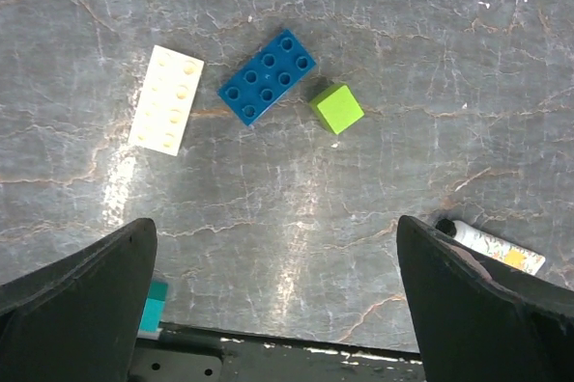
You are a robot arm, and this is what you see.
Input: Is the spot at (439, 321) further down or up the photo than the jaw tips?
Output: Down.
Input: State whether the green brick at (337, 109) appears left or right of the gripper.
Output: Right.
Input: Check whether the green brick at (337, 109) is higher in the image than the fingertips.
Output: Yes.
